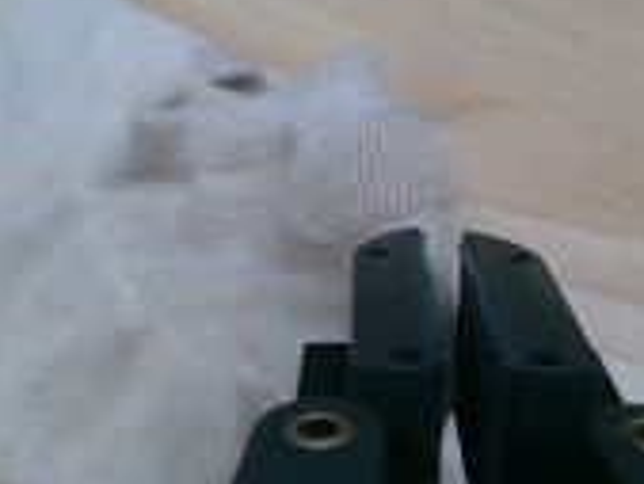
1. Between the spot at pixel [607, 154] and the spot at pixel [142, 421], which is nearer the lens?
The spot at pixel [142, 421].
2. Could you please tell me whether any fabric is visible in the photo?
Yes, there is.
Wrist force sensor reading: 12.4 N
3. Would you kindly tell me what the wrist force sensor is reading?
The wrist force sensor is reading 12.4 N.
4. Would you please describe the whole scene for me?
A two-jawed gripper reaches in from the bottom of the view towards a piece of pale, off-white fabric. The fabric is rumpled, with a folded, ribbed-looking section near the tips of the jaws. It lies on a light surface with a wood-like grain, and the picture is rather blurry.
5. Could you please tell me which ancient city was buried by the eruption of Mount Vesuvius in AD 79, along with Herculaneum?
Pompeii was buried by the eruption along with Herculaneum.
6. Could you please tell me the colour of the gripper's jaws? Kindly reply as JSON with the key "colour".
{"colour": "black"}
